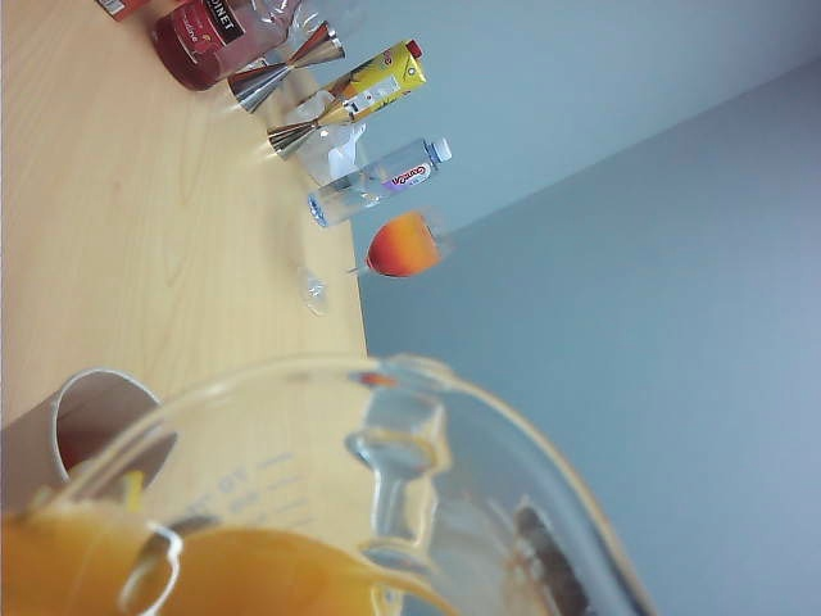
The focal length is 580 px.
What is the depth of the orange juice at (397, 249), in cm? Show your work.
Real span ≈ 9.1 cm
Endpoints: (368, 264), (430, 233)
Apparent span = √((430 - 368)² + (264 - 233)²) = 69 px
Distance from the camera = focal length · real span / apparent span = 580 · 9.1 / 69 = 76.5 cm
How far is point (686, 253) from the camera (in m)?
2.00
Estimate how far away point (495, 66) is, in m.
2.07
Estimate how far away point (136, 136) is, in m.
0.57
